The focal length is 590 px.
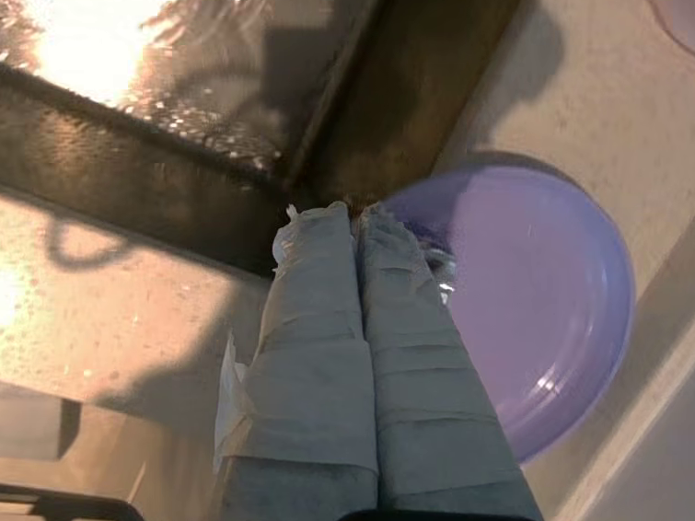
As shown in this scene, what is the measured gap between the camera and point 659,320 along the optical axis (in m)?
0.374

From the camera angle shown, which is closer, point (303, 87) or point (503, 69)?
point (503, 69)

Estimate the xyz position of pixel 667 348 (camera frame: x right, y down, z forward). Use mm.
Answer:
(189, 52, 369)

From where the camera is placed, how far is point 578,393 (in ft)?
1.222

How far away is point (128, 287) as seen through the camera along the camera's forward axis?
0.304 m

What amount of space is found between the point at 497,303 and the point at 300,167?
23.9 cm

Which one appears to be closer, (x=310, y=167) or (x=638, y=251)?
(x=638, y=251)

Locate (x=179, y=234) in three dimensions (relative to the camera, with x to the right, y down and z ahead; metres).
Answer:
(-0.097, -0.015, 0.337)

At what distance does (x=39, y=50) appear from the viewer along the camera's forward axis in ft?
1.470

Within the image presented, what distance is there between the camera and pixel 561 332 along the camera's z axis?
1.209 feet

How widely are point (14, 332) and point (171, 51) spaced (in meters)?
0.280

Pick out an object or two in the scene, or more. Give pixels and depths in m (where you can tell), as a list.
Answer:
- small shiny glint (444, 270)
- lavender plate (530, 296): 0.359 m

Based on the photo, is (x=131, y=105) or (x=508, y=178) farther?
(x=131, y=105)

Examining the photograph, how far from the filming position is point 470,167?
327mm

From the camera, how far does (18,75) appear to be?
1.473 feet

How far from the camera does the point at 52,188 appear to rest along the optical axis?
31.1 centimetres

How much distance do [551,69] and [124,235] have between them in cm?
24.2

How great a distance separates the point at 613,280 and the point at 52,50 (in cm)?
43.6
